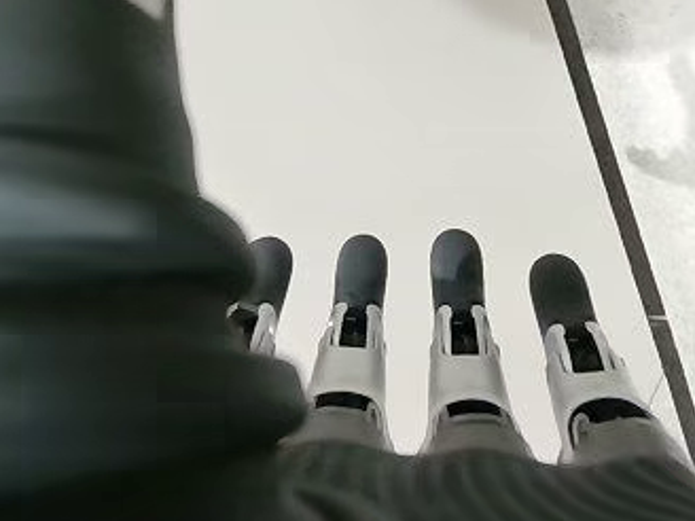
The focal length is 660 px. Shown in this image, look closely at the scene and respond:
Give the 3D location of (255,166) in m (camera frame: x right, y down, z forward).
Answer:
(-0.040, -0.041, 0.285)

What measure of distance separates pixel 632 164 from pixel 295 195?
37.7 centimetres

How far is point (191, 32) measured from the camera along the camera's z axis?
0.871 ft

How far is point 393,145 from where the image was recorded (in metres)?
0.349

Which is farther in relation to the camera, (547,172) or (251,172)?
(547,172)

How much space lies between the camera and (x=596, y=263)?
1.629ft

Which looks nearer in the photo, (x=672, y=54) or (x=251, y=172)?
(x=251, y=172)

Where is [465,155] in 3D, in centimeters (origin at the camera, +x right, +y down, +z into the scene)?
(7.2, -6.3, 39.6)

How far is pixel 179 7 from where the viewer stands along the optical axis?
0.263 m

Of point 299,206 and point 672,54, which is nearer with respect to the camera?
point 299,206

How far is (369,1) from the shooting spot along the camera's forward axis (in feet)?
1.131

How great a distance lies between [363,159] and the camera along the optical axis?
1.089ft

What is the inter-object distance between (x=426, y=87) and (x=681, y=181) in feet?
0.947

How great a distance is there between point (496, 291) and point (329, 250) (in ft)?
0.441

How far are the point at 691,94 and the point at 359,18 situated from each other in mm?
328

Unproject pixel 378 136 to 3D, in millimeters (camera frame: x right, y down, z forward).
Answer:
(16, -65, 341)

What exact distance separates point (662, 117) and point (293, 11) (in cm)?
36.8

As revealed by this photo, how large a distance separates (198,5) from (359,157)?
108 mm

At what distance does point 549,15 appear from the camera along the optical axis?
0.499 meters

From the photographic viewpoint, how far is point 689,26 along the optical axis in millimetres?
499

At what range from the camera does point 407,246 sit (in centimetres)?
34.9
